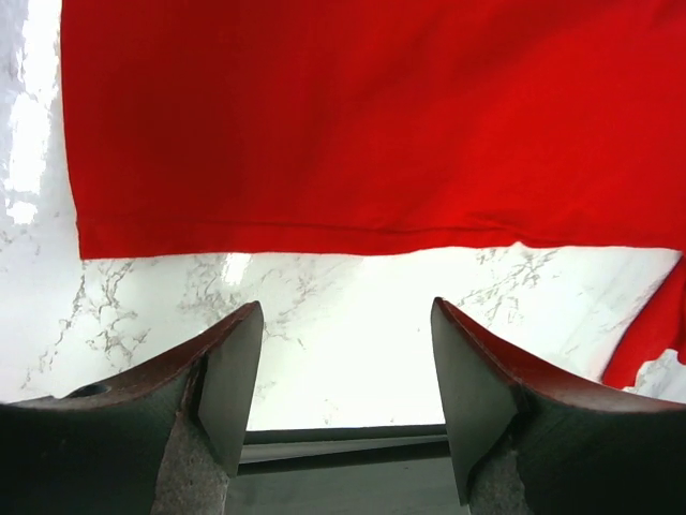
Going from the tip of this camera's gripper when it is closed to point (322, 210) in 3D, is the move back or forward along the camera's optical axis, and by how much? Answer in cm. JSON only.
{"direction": "forward", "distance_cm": 2.7}

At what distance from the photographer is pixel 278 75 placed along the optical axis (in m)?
0.143

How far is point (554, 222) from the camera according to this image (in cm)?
23.8

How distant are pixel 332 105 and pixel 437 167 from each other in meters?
0.058

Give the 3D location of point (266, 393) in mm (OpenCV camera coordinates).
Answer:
(-43, 71, 221)

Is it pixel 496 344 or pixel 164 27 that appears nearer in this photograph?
pixel 496 344

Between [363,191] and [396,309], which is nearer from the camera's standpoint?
[363,191]

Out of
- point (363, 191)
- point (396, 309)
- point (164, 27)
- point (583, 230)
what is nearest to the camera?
point (164, 27)

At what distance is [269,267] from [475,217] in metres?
0.106

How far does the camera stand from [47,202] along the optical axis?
136mm

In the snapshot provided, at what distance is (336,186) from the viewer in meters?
0.173

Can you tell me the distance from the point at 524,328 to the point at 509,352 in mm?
208

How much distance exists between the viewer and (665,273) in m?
0.322

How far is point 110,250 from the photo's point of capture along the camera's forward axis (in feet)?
0.495

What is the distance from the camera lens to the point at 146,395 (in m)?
0.069

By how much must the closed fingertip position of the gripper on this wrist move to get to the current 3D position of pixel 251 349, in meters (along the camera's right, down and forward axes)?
(-0.029, 0.010, -0.016)

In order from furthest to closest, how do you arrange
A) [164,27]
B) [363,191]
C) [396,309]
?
[396,309]
[363,191]
[164,27]

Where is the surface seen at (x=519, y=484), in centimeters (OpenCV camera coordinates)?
(3.0, 4.0, 7.3)

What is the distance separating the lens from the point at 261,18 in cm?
13.2

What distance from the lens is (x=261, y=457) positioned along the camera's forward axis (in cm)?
25.0

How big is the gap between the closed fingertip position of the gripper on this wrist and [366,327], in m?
0.078

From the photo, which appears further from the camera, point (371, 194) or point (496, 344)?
point (371, 194)

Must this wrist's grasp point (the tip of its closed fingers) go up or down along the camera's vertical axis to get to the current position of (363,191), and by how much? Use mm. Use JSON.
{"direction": "up", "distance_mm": 47}

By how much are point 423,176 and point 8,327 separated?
0.173 metres

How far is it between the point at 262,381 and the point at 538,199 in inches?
6.85

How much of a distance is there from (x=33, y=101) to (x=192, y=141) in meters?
0.045

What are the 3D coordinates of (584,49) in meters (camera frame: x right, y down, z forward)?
(0.105, -0.093, 0.184)
